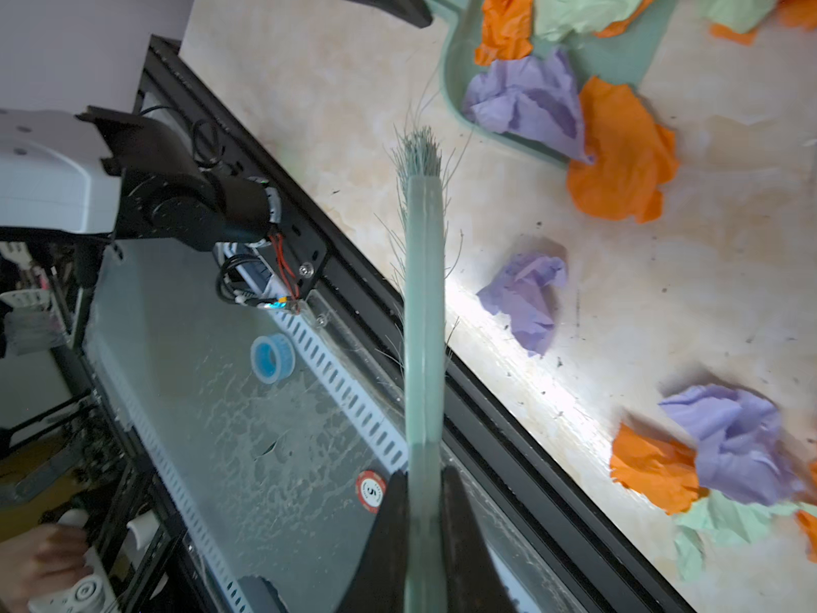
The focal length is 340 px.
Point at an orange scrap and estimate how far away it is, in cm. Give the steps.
Position in the image: (501, 49)
Edge pixels: (481, 32), (530, 32)
Size in the image = 530 - 481 = 49 px
True size ≈ 3.3 cm
Depth = focal length · true size / size in the image = 340 · 3.3 / 49 = 22.9 cm
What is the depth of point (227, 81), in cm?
40.4
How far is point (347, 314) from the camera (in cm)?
34.3
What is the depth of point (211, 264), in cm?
44.4
